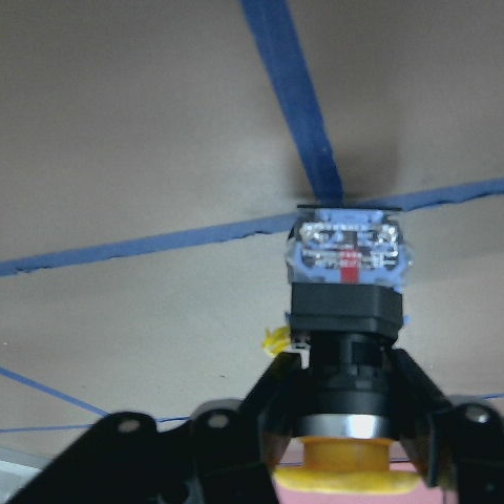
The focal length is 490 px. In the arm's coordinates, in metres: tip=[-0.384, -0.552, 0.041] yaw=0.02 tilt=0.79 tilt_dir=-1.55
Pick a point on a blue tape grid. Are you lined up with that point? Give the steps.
Blue tape grid: pixel (270, 20)
Going straight down, the gripper lands at: (335, 235)
Gap right in the picture ≈ -0.017 m
Gap up in the picture ≈ 0.088 m
Picture right, in the arm's axes = (cos(yaw), sin(yaw)) = (cos(0.02), sin(0.02)) = (1.000, 0.020)
Picture up, in the arm's axes = (-sin(yaw), cos(yaw)) = (-0.020, 1.000)
Move = gap right × picture right + gap up × picture up = -0.017 × (1.000, 0.020) + 0.088 × (-0.020, 1.000) = (-0.019, 0.088) m
New position = tip + move = (-0.384, -0.552) + (-0.019, 0.088) = (-0.403, -0.464) m
Distance to move = √((-0.019)² + 0.088²) = 0.090 m
Lined up (within 0.02 m)? 0.090 ≥ 0.02, so no
